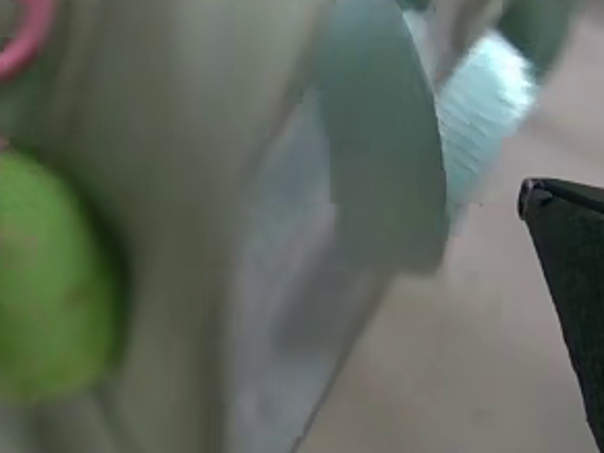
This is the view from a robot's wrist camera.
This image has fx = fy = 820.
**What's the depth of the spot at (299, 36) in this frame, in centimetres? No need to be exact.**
About 10 cm.

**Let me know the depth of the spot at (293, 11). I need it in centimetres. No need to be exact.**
About 10 cm.

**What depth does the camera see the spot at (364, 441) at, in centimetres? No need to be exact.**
About 24 cm.

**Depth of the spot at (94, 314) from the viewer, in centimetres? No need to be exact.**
About 12 cm.

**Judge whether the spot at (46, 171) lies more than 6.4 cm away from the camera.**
Yes.

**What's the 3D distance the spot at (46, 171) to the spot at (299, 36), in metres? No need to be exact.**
About 0.04 m.

